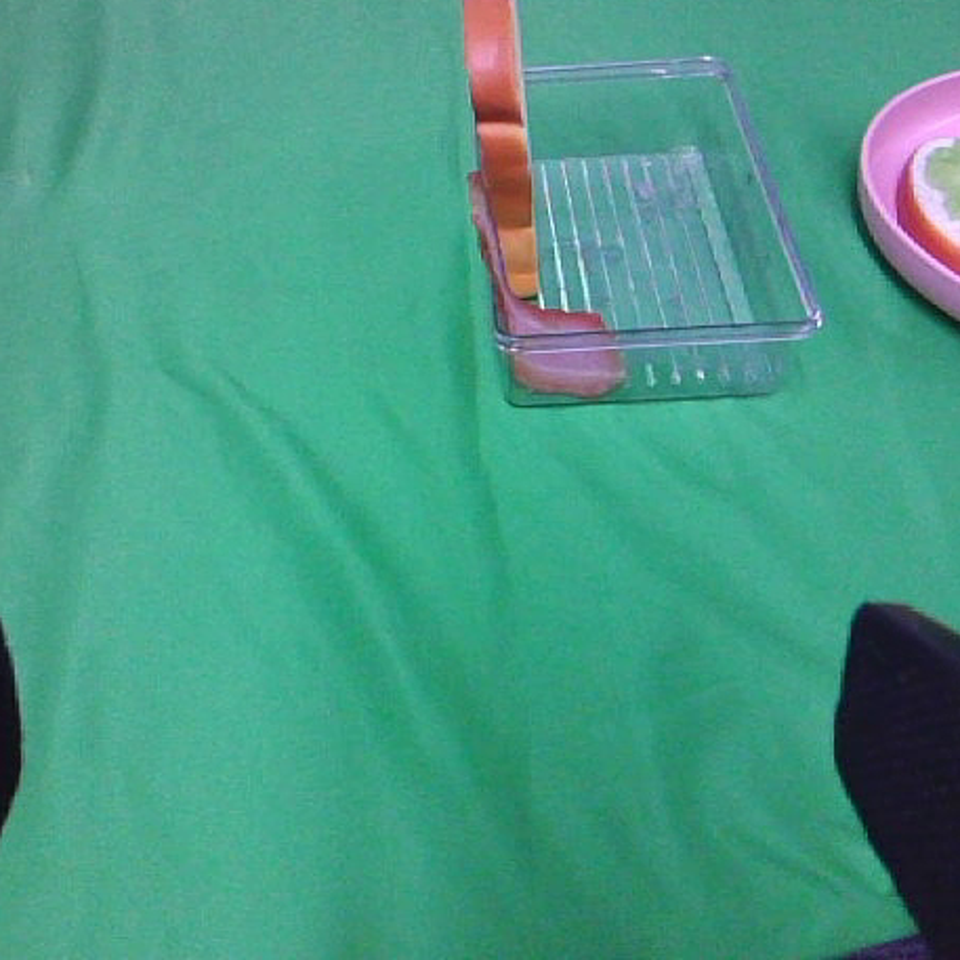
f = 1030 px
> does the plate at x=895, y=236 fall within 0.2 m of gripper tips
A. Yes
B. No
B. No
